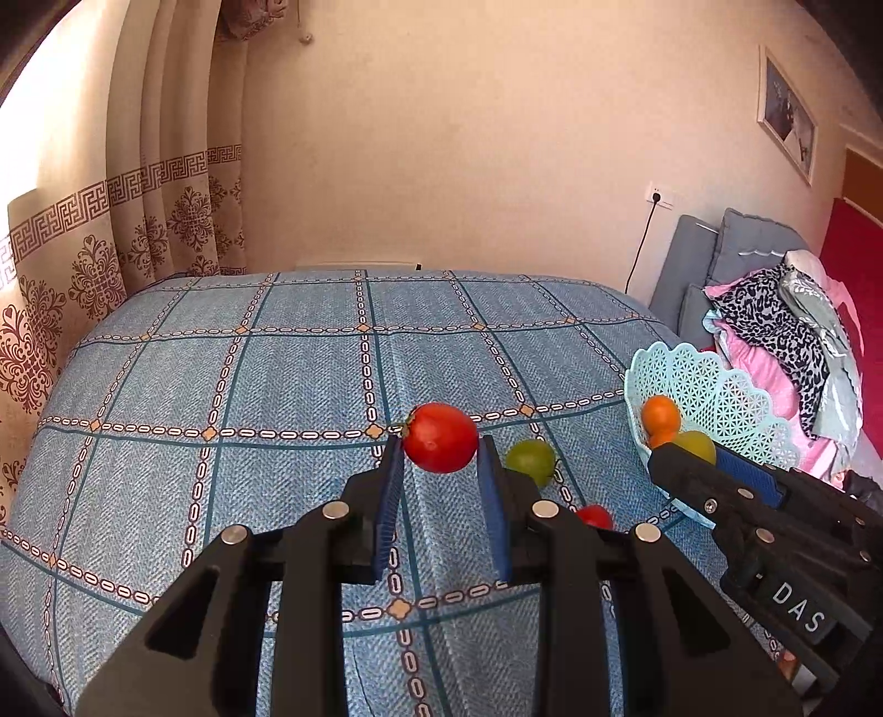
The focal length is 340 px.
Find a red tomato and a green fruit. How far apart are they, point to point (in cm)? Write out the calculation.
Red tomato: pixel (440, 437), depth ≈ 11.3 cm
Green fruit: pixel (531, 456), depth ≈ 21.1 cm
Offset in the image plane ≈ 7.1 cm
Depth offset = 21.1 - 11.3 = 9.8 cm
Straight-line distance = sqrt(offset in the image plane^2 + depth offset^2) = sqrt(7.1^2 + 9.8^2) = 12.1 cm
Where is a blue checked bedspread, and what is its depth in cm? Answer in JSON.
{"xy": [219, 401], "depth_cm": 23.0}
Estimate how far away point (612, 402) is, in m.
0.294
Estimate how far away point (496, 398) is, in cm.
28.5
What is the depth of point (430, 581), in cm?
16.1
